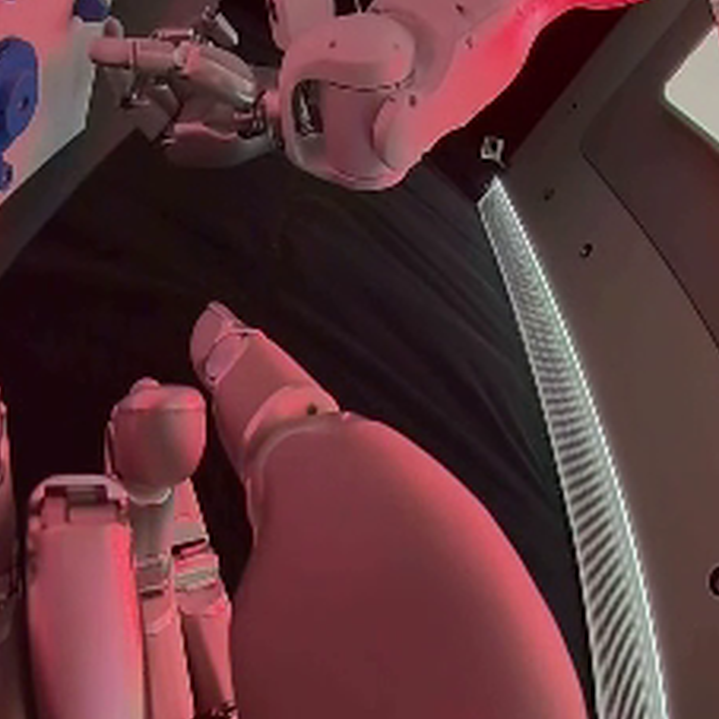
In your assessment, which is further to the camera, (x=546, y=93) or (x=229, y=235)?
(x=546, y=93)

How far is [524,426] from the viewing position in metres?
1.62

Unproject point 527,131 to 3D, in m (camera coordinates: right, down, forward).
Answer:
(1.281, -1.384, 3.050)

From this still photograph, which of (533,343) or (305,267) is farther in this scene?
(533,343)

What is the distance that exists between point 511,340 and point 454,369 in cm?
71.7

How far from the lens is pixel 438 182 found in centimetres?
280.9

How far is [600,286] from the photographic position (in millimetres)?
1904

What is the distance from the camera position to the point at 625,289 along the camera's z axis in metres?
1.76

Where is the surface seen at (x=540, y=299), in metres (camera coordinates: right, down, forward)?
(0.950, -0.275, 2.207)

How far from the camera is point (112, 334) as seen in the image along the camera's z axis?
2.288 feet

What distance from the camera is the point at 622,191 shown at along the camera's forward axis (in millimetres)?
1984

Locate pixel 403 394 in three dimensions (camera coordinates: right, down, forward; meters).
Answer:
(0.121, 0.074, 1.174)

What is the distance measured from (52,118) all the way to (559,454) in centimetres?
179.4

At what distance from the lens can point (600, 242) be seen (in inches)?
79.16

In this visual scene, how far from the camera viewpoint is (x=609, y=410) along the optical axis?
1.59 metres

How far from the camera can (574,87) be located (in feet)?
8.89

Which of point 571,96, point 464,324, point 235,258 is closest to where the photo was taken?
point 235,258

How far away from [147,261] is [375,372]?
60.7 cm

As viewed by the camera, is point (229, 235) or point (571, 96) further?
point (571, 96)

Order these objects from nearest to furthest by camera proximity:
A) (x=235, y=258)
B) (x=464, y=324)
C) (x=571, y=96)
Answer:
(x=235, y=258) < (x=464, y=324) < (x=571, y=96)

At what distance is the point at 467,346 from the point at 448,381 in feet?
0.95

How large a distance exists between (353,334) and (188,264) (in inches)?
18.04

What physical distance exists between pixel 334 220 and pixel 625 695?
1.51m
